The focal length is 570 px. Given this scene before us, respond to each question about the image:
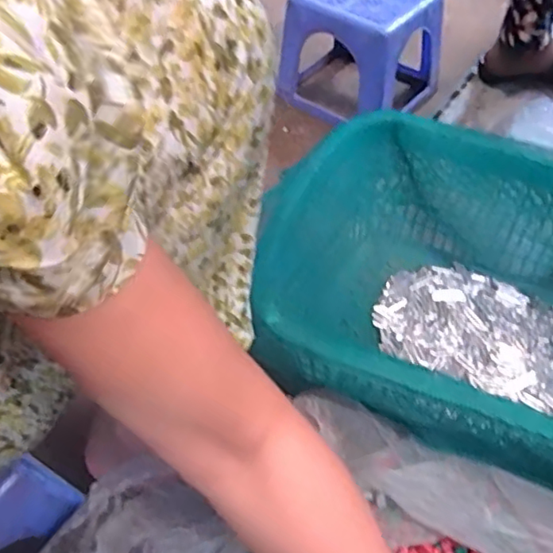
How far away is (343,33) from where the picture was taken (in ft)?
3.484

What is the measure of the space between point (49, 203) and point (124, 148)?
4.2cm

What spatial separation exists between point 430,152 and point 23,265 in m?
0.579

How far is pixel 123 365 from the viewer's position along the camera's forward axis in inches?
9.70

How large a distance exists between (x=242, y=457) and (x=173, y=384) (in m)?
0.062

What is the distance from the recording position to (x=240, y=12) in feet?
1.164

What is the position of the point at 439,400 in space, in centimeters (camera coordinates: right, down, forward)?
(13.3, 10.1, 44.1)

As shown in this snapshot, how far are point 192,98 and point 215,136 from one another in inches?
1.04

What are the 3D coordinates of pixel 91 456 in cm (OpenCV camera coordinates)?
(-18.3, 18.2, 57.6)

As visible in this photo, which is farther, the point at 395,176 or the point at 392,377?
the point at 395,176

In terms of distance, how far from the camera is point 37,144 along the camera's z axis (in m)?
0.156

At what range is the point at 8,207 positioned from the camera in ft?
0.524

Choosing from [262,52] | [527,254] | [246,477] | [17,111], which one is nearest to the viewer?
[17,111]

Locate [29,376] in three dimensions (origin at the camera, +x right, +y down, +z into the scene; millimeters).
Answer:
(-172, 72, 417)

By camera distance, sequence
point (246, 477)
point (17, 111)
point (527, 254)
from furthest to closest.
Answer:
point (527, 254)
point (246, 477)
point (17, 111)

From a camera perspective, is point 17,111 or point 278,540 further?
point 278,540

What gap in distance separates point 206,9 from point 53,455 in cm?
54.7

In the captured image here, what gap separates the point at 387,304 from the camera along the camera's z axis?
2.209ft

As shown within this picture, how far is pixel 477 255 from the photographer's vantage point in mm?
711

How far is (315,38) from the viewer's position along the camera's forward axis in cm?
124.4

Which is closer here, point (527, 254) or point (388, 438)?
point (388, 438)

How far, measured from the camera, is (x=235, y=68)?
36.0 centimetres

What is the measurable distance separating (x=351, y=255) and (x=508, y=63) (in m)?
0.497
